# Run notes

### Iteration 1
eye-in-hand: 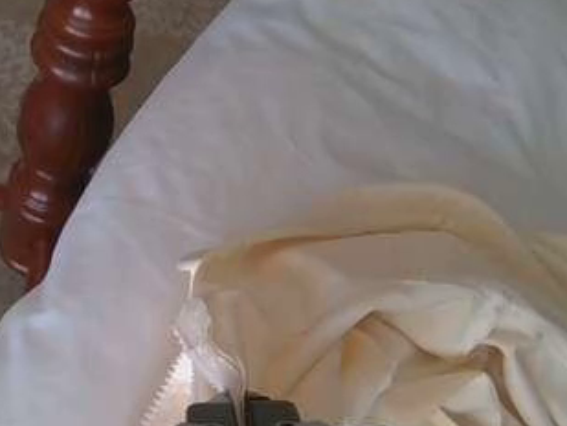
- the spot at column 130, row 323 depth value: 0.333m
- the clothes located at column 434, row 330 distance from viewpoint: 0.327m
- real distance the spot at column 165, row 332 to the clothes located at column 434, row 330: 0.122m

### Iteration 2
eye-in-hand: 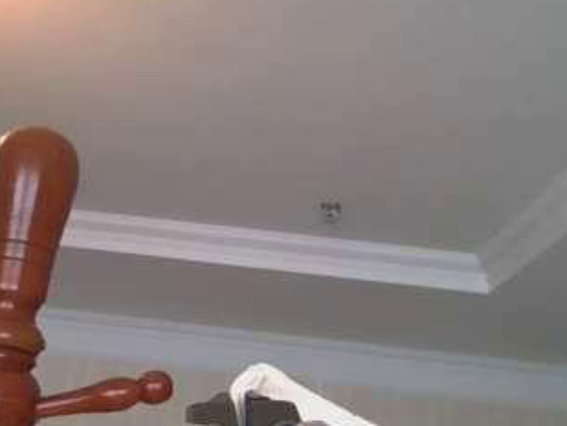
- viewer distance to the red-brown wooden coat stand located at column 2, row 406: 0.576m

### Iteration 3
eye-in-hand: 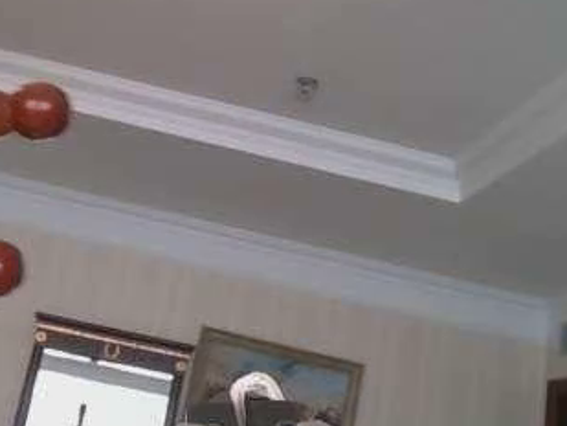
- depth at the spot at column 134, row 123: 2.611m
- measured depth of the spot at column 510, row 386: 3.783m
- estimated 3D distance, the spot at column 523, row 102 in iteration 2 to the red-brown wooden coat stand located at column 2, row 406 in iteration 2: 1.791m

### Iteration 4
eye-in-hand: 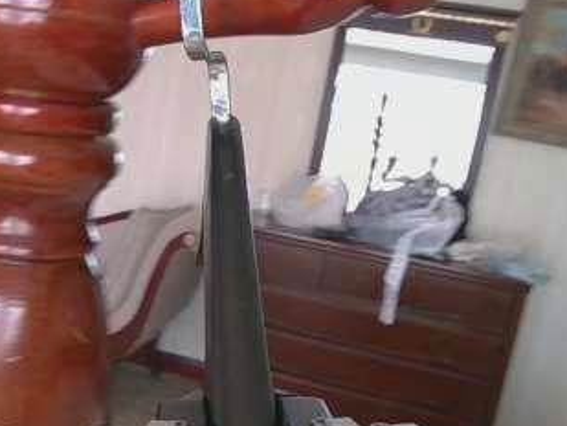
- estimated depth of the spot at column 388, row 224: 2.928m
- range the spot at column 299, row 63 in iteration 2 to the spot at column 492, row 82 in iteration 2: 0.508m
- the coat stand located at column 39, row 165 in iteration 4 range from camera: 0.281m
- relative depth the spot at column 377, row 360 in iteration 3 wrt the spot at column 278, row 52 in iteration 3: 1.368m
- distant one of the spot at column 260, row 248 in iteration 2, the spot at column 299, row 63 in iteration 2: the spot at column 260, row 248 in iteration 2
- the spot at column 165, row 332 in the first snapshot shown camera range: 0.336m
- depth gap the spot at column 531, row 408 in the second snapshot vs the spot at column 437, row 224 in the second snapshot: 1.115m
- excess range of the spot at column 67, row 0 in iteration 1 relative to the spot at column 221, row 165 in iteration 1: 0.251m
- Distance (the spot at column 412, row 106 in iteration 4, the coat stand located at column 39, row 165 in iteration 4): 3.081m
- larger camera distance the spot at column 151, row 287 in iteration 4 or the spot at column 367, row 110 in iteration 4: the spot at column 367, row 110 in iteration 4
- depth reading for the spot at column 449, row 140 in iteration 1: 0.554m
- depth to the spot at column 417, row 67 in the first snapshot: 0.606m
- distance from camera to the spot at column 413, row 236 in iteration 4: 2.884m
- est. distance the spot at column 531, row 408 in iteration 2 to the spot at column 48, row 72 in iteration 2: 3.089m
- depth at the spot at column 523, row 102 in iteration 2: 2.066m
